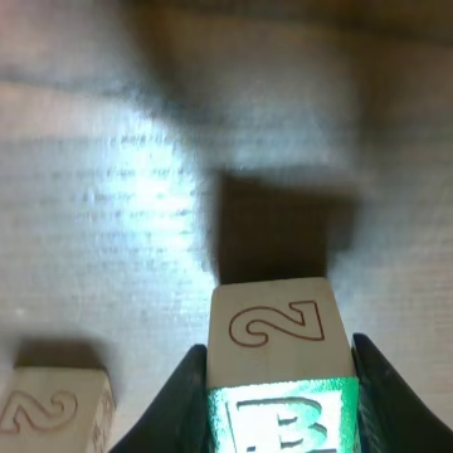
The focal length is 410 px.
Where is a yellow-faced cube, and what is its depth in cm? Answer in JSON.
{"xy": [282, 385], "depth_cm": 8.0}
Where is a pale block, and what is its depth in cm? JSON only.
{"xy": [50, 415], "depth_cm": 12.0}
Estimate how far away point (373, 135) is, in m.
0.083
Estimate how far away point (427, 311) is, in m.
0.121
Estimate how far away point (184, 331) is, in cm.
12.1
